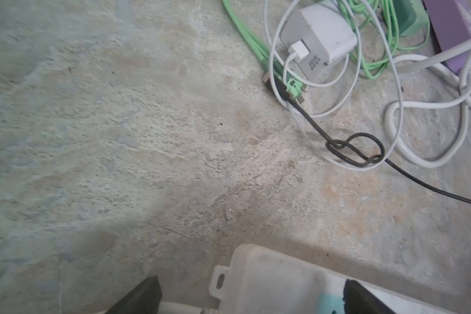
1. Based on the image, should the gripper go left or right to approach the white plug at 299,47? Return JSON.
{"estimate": "right"}
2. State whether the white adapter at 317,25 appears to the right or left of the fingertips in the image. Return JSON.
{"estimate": "right"}
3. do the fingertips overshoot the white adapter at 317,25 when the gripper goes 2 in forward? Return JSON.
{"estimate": false}
